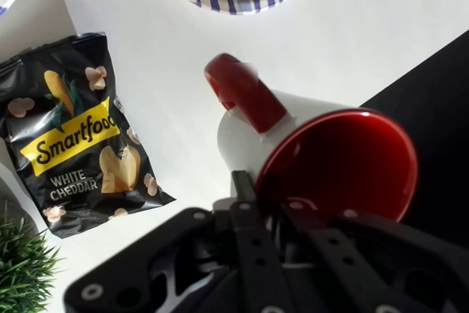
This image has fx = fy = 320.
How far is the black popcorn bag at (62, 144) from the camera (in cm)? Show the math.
Physical size ~ 16.3 cm
Endpoints: (23, 51), (96, 225)
Size in the image = sqrt((96 - 23)**2 + (225 - 51)**2) = 189 px
Distance = focal length * physical size / size in the image = 320 * 16.3 / 189 = 27.6 cm
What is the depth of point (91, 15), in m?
0.26
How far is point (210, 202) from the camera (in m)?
0.36
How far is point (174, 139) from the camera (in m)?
0.32
